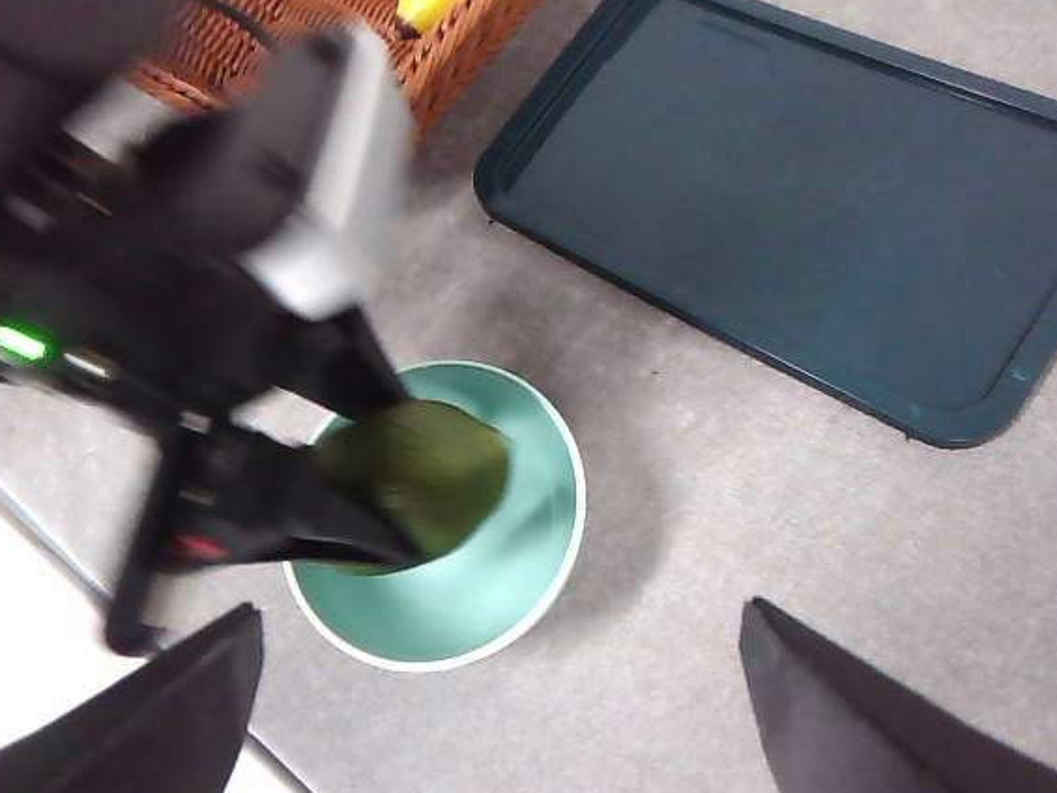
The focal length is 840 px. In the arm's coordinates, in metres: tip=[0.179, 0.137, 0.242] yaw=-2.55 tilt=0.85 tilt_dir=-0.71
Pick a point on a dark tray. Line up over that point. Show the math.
Dark tray: pixel (786, 187)
Spot straight below the gripper: (670, 750)
Offset right in the image ≈ 0.073 m
Offset up in the image ≈ 0.238 m
Image right, in the arm's axes = (cos(yaw), sin(yaw)) = (cos(-2.55), sin(-2.55)) = (-0.830, -0.558)
Image up, in the arm's axes = (-sin(yaw), cos(yaw)) = (0.558, -0.830)
Move = offset right · image right + offset up · image up = 0.073 · (-0.830, -0.558) + 0.238 · (0.558, -0.830) = (0.072, -0.238) m
Goal = tip + move = (0.179, 0.137) + (0.072, -0.238) = (0.251, -0.101) m
Length of the move = √(0.072² + (-0.238)²) = 0.249 m
Lined up to begin with (within 0.02 m)? 0.249 ≥ 0.02, so no
